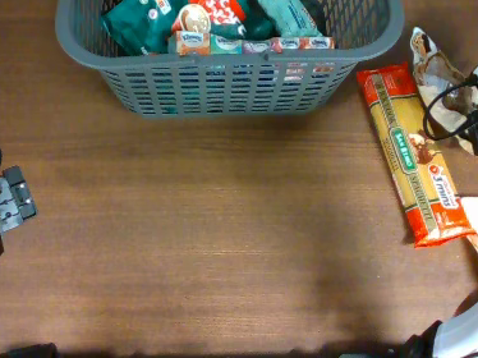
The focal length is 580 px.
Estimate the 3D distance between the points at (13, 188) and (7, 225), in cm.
4.7
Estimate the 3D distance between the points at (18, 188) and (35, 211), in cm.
3.6
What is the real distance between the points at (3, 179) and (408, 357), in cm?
53.3
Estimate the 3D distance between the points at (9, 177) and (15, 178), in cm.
0.8
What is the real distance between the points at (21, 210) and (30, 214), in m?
0.012
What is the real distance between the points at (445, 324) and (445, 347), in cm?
3.5
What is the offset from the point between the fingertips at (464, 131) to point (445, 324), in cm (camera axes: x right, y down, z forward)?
-14.0, 22.6, -26.2
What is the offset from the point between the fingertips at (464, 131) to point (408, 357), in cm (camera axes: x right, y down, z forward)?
-17.7, 27.3, -24.4
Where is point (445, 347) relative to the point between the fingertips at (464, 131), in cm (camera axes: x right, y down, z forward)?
-15.2, 24.3, -29.1
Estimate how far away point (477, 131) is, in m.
0.846
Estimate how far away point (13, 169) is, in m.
0.726
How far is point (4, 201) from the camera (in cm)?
69.8
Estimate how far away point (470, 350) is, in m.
0.633
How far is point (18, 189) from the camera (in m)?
0.723
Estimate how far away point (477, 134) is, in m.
0.845
